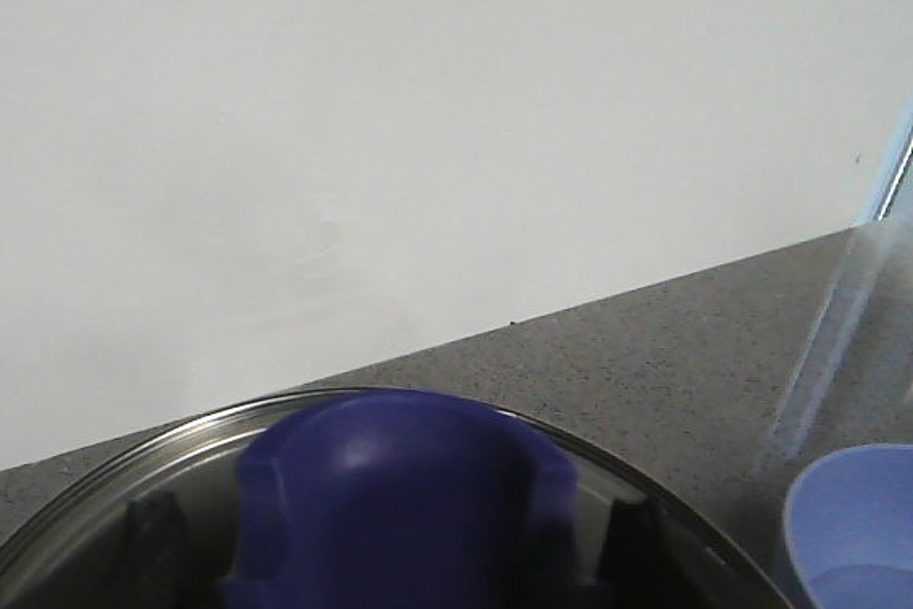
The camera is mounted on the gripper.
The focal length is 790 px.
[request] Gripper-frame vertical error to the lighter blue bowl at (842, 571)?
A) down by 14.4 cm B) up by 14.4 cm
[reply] A) down by 14.4 cm
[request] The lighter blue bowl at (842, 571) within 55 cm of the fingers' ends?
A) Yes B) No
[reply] A) Yes
